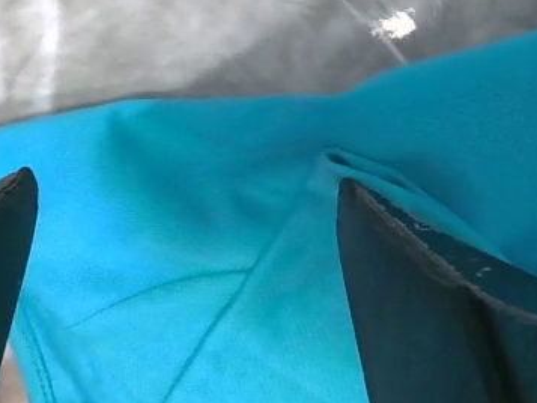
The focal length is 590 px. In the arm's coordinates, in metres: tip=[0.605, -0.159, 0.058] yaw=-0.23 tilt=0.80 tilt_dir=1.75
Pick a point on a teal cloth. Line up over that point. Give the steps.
Teal cloth: at (182, 315)
Spot straight below the gripper: (226, 164)
Error right in the picture ≈ -0.016 m
Error up in the picture ≈ -0.053 m
Picture right, in the arm's axes = (cos(yaw), sin(yaw)) = (cos(-0.23), sin(-0.23)) = (0.974, -0.228)
Picture up, in the arm's axes = (-sin(yaw), cos(yaw)) = (0.228, 0.974)
Move = error right × picture right + error up × picture up = -0.016 × (0.974, -0.228) + (-0.053) × (0.228, 0.974) = (-0.028, -0.048) m
New position = tip + move = (0.605, -0.159) + (-0.028, -0.048) = (0.577, -0.207) m
Distance to move = √((-0.028)² + (-0.048)²) = 0.056 m
Lined up already (within 0.02 m)? 0.056 ≥ 0.02, so no
